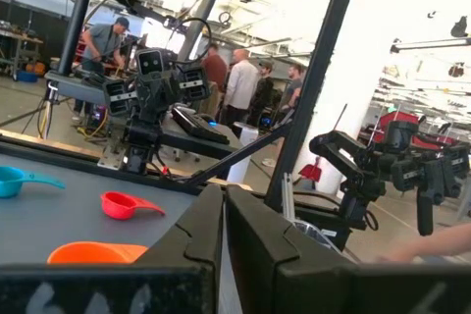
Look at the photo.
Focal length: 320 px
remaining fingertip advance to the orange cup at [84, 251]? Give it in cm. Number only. 19.5
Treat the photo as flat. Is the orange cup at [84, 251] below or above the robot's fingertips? below
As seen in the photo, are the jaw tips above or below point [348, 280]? above
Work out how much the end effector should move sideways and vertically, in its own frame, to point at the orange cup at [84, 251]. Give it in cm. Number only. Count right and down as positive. [-13.4, 18.1]
